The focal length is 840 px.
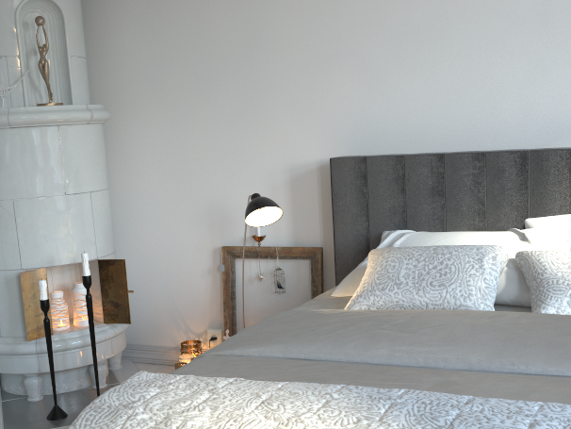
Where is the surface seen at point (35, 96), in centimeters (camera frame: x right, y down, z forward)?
(-114, -54, 384)

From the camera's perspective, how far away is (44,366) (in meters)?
3.78

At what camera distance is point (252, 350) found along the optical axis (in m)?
2.44

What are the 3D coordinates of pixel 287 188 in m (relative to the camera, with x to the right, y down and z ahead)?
(0.01, -0.12, 3.94)

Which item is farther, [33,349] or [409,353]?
[33,349]

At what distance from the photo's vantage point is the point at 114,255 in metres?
4.10

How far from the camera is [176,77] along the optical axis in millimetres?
4120

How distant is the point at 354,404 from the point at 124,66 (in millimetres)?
2892

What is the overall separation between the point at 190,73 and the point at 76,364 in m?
1.49

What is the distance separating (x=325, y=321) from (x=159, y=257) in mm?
1871

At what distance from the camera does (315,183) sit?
3880 mm

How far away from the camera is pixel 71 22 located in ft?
12.7

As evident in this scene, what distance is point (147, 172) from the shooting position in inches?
168

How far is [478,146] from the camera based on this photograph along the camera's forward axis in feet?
11.6

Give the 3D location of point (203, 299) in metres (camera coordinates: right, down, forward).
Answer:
(-0.42, 0.43, 4.22)

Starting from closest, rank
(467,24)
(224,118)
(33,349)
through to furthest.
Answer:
(467,24), (33,349), (224,118)

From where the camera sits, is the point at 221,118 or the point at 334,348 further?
the point at 221,118

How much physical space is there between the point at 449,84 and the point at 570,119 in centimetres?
51

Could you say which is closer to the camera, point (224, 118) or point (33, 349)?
point (33, 349)

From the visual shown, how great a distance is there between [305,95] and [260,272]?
0.86m

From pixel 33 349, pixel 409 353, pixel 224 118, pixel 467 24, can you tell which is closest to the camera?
pixel 409 353

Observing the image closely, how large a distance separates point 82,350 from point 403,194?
164cm

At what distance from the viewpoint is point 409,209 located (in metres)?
3.54
